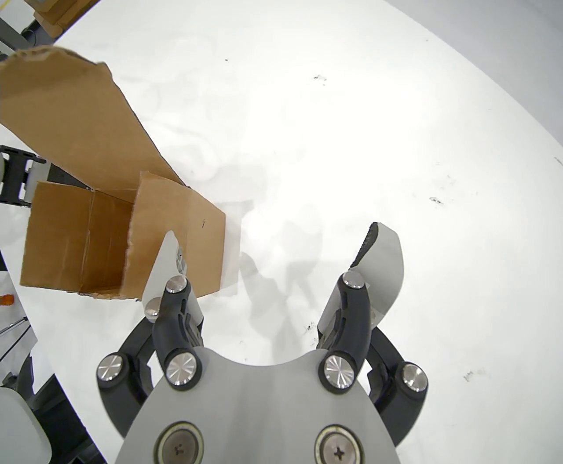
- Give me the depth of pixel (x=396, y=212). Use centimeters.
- 19 cm
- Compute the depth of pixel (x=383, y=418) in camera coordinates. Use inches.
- 2 in
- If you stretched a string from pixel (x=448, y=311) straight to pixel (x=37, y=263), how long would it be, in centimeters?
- 32 cm
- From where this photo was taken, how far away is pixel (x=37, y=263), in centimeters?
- 14 cm
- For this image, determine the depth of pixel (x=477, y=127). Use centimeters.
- 19 cm
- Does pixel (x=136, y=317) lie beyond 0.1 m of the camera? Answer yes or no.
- yes
